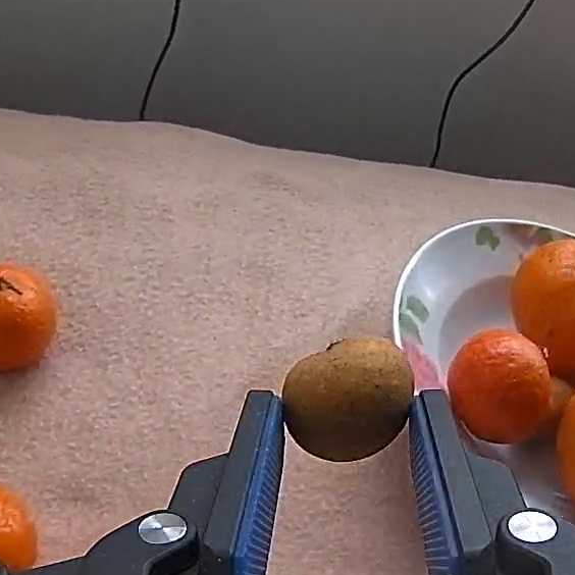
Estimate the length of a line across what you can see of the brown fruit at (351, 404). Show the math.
Real size ≈ 2.3 cm
Edges: (324, 350), (376, 454)
Apparent size = √((376 − 324)² + (454 − 350)²) = 116 px
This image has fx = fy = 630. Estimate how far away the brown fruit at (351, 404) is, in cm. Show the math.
Depth = focal length × real size ÷ apparent size = 630 × 2.3 ÷ 116 = 12.5 cm
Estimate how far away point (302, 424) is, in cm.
11.7
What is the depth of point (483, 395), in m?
0.202
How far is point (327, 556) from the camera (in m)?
0.185
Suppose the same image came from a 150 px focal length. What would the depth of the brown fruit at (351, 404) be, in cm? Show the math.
Depth = focal length × real size ÷ apparent size = 150 × 2.3 ÷ 116 = 3.0 cm
